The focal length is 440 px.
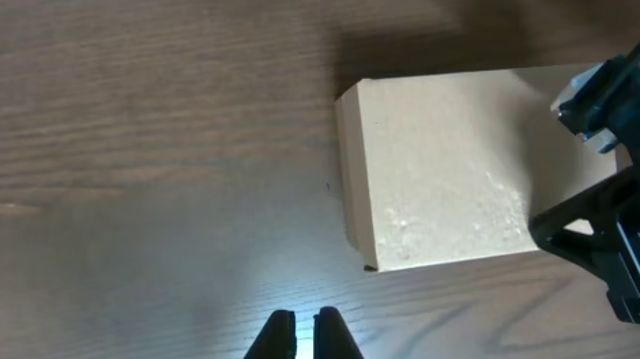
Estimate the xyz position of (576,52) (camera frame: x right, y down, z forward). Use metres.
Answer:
(0.258, -0.128, 0.452)

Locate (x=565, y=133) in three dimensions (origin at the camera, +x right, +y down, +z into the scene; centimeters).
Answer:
(18.7, -3.5, 34.3)

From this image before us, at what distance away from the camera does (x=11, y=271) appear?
0.378 meters

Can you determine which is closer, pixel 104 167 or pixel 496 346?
pixel 104 167

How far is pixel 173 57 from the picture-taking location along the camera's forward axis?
1.301 ft

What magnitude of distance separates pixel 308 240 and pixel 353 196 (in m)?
0.076

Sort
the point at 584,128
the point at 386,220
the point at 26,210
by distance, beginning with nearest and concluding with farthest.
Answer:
the point at 584,128
the point at 386,220
the point at 26,210

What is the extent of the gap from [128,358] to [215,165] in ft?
0.629

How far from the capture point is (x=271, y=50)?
40.9 cm

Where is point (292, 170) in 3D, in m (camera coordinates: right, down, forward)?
(-0.026, -0.008, 0.412)

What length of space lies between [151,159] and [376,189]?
0.209m

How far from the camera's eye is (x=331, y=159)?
0.417 m

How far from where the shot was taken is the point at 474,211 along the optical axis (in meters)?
0.329

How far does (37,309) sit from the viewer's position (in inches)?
15.00

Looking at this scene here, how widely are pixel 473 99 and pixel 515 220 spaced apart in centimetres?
9.5

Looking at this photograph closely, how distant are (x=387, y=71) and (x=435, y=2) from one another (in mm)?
84

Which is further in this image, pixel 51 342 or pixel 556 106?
pixel 51 342

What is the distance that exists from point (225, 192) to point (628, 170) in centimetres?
30.0

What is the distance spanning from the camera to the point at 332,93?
1.368ft

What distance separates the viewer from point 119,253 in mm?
391

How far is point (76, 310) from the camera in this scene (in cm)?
38.6

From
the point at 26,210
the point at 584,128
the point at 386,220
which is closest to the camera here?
the point at 584,128

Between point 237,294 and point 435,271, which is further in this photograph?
point 435,271
